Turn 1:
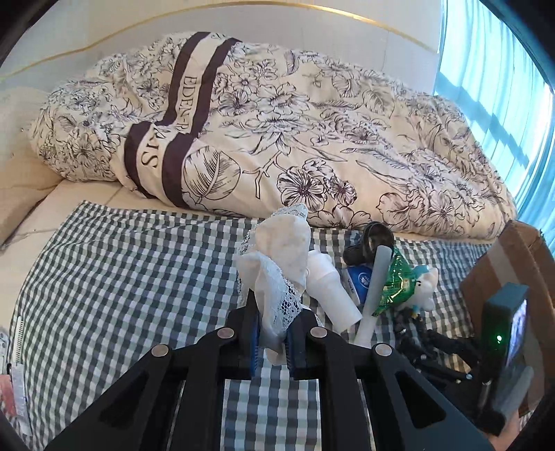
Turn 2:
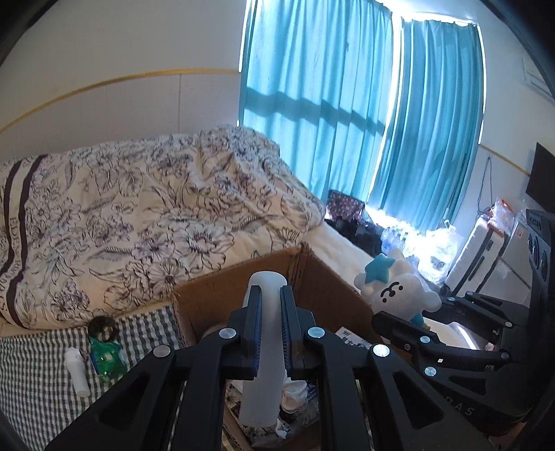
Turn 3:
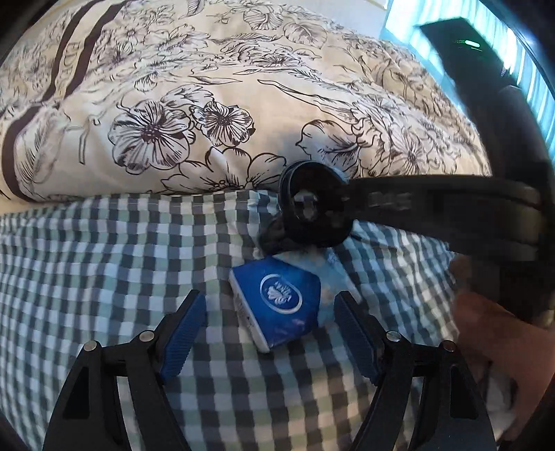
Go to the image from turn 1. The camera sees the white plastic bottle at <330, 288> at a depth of 22.2 cm.
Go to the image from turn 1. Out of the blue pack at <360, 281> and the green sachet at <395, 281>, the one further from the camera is the blue pack.
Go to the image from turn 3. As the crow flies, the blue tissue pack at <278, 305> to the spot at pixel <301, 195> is 6.9 cm.
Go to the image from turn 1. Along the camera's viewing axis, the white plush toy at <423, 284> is 21.5 cm out.
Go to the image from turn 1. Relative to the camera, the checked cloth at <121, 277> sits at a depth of 23.6 cm.
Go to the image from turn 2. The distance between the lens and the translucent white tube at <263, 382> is 10.3 cm.
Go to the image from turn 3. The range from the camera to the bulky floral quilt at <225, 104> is 15.1 cm.
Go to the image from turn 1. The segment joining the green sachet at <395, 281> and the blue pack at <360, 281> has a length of 4.7 cm.
